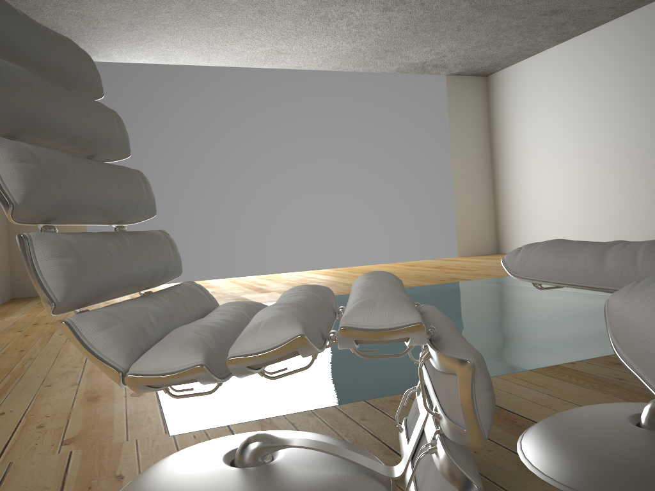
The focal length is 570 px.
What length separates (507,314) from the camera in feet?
9.40

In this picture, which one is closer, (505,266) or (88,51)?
(505,266)

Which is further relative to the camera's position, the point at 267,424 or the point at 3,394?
the point at 3,394

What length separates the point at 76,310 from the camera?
98 cm

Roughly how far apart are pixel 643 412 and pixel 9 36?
4.63 feet

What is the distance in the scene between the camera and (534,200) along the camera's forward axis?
710 centimetres

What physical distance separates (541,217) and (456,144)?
1485 mm

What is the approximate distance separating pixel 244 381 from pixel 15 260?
4.83 metres

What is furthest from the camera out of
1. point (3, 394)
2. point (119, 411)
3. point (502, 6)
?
point (502, 6)

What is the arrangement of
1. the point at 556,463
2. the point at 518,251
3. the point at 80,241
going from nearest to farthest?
the point at 80,241, the point at 556,463, the point at 518,251

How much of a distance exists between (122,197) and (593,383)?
4.51ft

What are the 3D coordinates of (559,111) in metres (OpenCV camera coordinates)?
(2.71, -1.37, 6.62)

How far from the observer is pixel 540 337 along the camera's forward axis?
90.2 inches

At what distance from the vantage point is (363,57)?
259 inches

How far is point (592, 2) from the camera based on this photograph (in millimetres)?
5322

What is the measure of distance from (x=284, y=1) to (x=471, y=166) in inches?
152

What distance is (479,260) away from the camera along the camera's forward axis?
22.1 feet

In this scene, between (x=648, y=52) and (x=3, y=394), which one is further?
(x=648, y=52)

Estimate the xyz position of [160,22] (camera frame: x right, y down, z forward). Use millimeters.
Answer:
(-1504, -1857, 5097)

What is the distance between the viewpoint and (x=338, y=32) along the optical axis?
5669 mm

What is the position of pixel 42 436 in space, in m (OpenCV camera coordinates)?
(-0.75, 0.55, 1.48)

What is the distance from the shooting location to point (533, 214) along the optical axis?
714cm

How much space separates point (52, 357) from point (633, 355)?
8.43 ft
